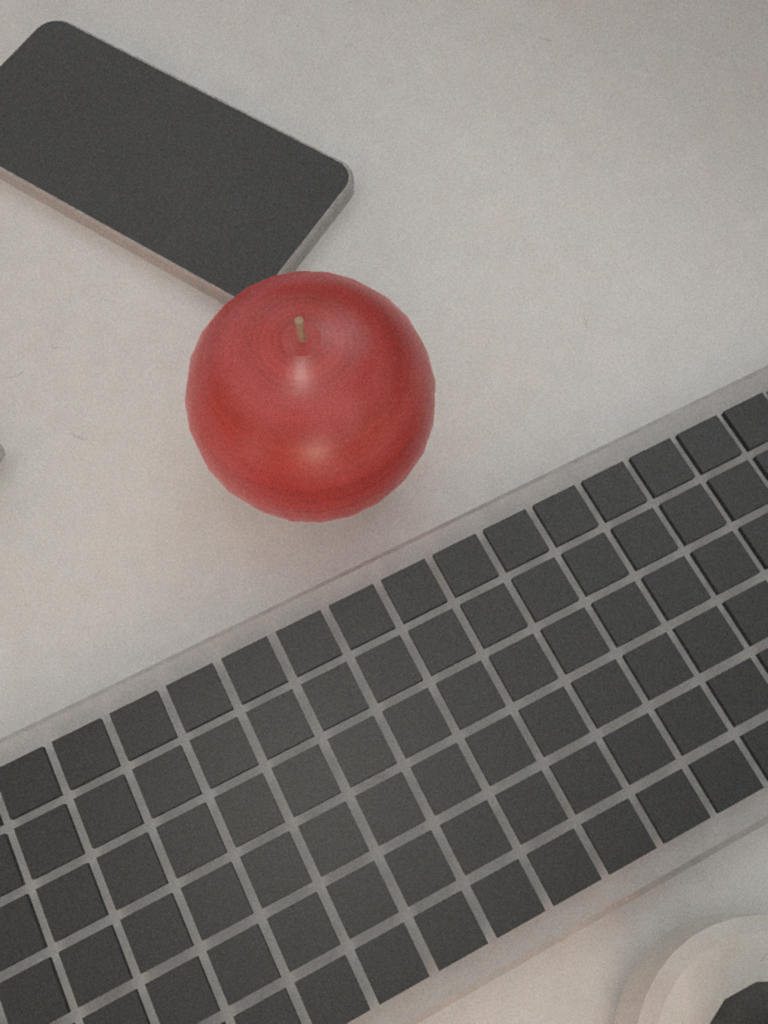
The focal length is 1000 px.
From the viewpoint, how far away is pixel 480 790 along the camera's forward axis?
0.302m

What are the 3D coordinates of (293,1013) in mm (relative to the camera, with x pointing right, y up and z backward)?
(-25, -141, -281)

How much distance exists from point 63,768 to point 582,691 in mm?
161

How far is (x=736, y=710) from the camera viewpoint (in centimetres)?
31.0

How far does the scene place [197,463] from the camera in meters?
0.360

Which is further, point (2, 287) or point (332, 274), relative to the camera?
point (2, 287)

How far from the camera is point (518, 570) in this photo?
1.082 feet

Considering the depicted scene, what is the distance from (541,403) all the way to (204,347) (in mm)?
129

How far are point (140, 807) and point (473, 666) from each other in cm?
11.1

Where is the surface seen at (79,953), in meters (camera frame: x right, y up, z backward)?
(-0.087, -0.127, -0.287)

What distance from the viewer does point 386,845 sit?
300mm

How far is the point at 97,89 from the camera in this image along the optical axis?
411 millimetres

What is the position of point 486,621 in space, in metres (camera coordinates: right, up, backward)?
(0.033, -0.035, -0.321)

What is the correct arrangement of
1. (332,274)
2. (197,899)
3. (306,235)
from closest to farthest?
(197,899)
(332,274)
(306,235)

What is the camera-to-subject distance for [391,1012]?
0.284 meters

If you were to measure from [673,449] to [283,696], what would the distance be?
0.155 metres

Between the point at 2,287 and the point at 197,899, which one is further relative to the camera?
the point at 2,287

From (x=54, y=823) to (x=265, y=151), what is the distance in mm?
262

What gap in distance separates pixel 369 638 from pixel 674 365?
0.156m

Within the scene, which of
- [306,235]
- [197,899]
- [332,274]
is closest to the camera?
[197,899]

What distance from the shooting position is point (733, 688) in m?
0.312

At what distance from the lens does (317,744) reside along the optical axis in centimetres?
30.7
